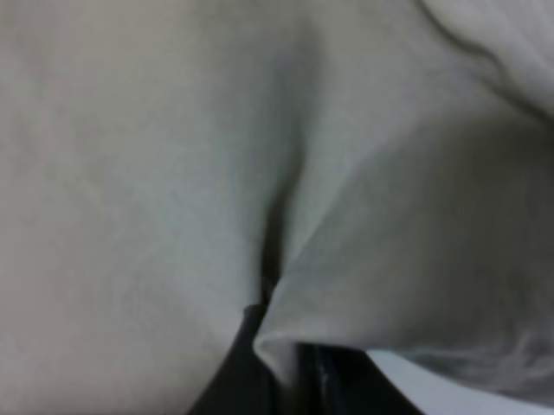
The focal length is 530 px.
what's the real distance pixel 157,126 to pixel 319,82
4.7 centimeters.

depth from camera for pixel 157,126
14.8 centimeters.

camera to pixel 319,82 distance pls
14.6 centimeters.

Could you work out the distance between pixel 235,133 and pixel 169,119?
1.9 centimeters.

the depth at pixel 202,104?
14.6 centimeters.

what depth is pixel 169,119 at
14.7 centimeters.

